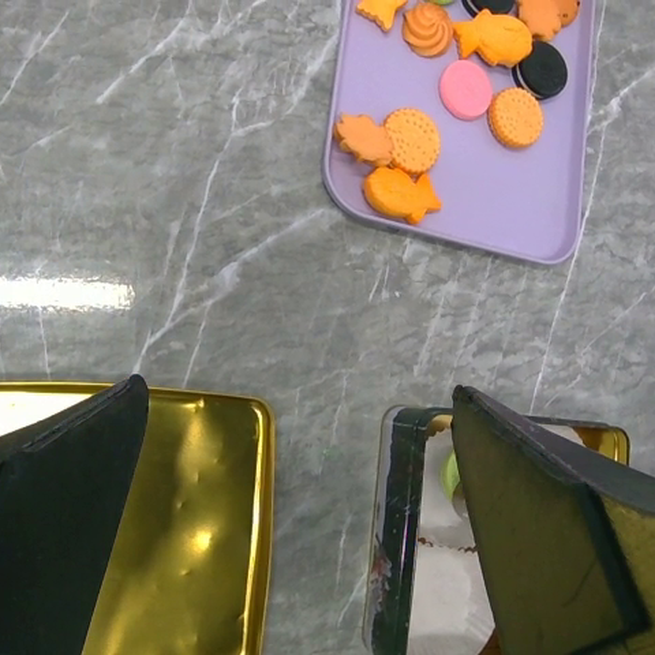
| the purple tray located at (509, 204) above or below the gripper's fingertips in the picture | above |
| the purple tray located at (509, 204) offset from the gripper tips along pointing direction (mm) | 265 |
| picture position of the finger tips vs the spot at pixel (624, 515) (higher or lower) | higher |
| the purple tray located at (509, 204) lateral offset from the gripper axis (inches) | 6 to the right |
